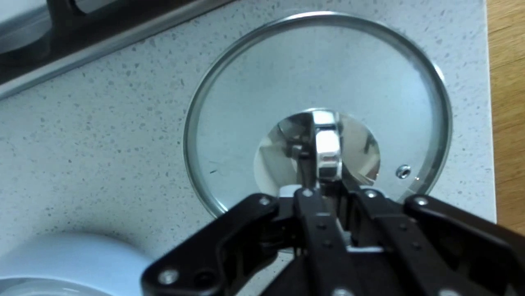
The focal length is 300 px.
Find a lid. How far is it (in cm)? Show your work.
Position in the image: (321, 60)
Endpoints: (186, 119), (448, 98)
Span in the image = √((448 − 186)² + (119 − 98)²) = 263 px
Physical span ≈ 19.6 cm
Depth = focal length × physical span ÷ span in the image = 300 × 19.6 ÷ 263 = 22.4 cm
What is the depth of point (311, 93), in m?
0.224
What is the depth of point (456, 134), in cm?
23.9
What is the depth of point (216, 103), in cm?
22.4
